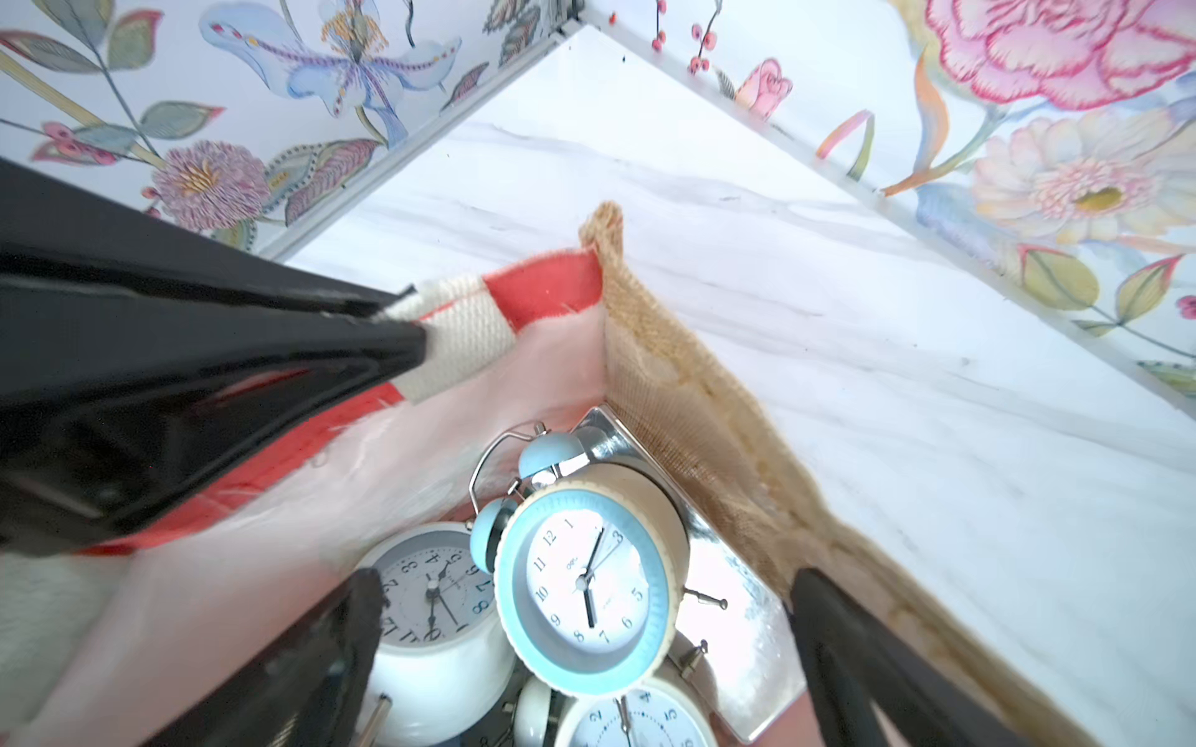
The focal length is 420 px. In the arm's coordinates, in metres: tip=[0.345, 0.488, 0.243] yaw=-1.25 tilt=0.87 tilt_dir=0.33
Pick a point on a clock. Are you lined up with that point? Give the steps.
Clock: at (587, 589)
Going straight down, the gripper lands at: (589, 575)
Gap right in the picture ~ -0.001 m
Gap up in the picture ~ -0.006 m
Picture right, in the arm's axes = (cos(yaw), sin(yaw)) = (cos(-1.25), sin(-1.25)) = (0.315, -0.949)
Picture up, in the arm's axes = (-sin(yaw), cos(yaw)) = (0.949, 0.315)
Move = gap right * picture right + gap up * picture up = -0.001 * (0.315, -0.949) + (-0.006) * (0.949, 0.315) = (-0.006, -0.001) m
New position = tip + move = (0.345, 0.488) + (-0.006, -0.001) = (0.339, 0.487) m
Distance to move = sqrt((-0.006)**2 + (-0.001)**2) = 0.006 m
Lined up (within 0.02 m)? 0.006 < 0.02, so yes
